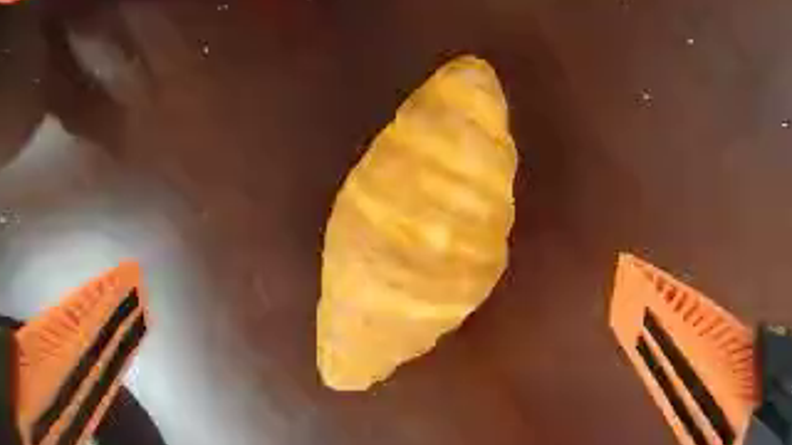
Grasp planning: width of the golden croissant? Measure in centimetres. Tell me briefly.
Measured across, the golden croissant comes to 6.7 cm.
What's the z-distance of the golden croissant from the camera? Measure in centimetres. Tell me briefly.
The golden croissant sits 20.7 cm from the camera.
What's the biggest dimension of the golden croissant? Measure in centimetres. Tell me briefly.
The estimate for the length of the golden croissant is 10.8 cm.
